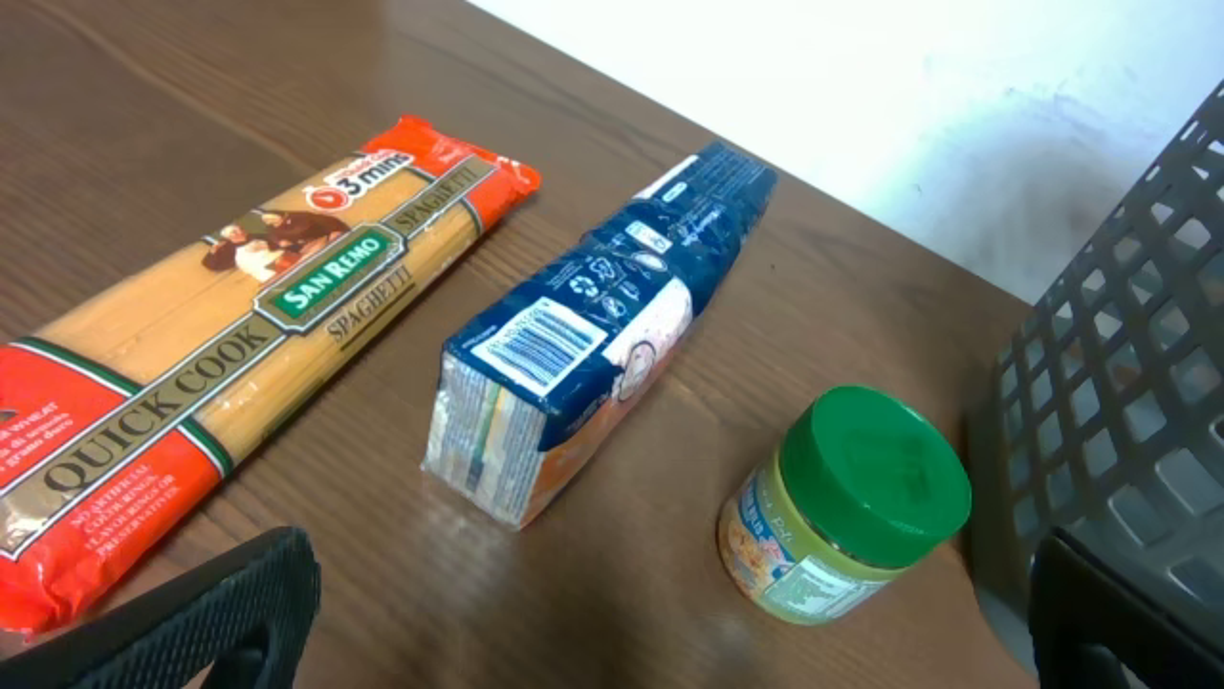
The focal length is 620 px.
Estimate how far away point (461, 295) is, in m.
0.335
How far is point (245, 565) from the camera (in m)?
0.077
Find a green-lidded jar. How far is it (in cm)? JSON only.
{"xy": [852, 504], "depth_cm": 21.1}
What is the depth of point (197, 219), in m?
0.312
